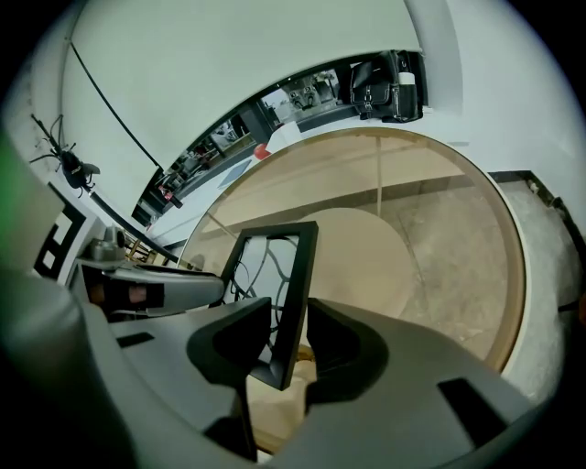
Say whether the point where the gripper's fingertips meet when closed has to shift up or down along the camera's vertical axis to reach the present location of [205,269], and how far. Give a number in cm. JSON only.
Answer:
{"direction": "down", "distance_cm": 4.5}

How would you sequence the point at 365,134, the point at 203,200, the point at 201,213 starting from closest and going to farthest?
the point at 365,134 → the point at 203,200 → the point at 201,213

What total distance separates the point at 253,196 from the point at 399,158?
0.432 m

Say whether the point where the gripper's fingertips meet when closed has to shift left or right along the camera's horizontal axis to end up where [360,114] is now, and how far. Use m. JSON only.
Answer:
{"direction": "right", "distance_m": 0.325}

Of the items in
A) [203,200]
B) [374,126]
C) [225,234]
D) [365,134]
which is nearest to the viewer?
[374,126]

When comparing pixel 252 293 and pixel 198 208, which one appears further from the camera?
pixel 198 208

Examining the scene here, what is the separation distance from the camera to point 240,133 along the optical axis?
87.71 inches

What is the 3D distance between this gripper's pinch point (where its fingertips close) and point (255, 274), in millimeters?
39

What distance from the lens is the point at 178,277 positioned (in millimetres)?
91

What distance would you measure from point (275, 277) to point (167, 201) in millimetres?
2071

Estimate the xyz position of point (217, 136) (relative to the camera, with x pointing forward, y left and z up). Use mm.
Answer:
(2174, 1441, 1871)

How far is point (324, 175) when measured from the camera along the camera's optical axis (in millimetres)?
426

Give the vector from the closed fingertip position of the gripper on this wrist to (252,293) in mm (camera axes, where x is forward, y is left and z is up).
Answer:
(16, 31, -5)

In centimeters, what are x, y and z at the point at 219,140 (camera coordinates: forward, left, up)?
(217.3, 137.9, 174.9)

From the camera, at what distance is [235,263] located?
0.478ft

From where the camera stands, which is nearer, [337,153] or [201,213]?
[337,153]

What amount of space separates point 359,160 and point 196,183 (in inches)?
49.88

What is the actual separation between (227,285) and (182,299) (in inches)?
1.89

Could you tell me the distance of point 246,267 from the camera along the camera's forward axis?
138mm

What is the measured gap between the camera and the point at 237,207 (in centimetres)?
43.1

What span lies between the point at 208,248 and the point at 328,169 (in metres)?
0.429

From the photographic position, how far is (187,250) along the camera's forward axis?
0.299m

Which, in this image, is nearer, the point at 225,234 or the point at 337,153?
the point at 337,153

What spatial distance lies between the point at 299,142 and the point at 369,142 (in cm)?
20.4

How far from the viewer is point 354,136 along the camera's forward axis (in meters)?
0.306

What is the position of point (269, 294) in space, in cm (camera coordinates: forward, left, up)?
(11.7, 2.0, -5.5)

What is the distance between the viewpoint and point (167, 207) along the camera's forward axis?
1.324 metres
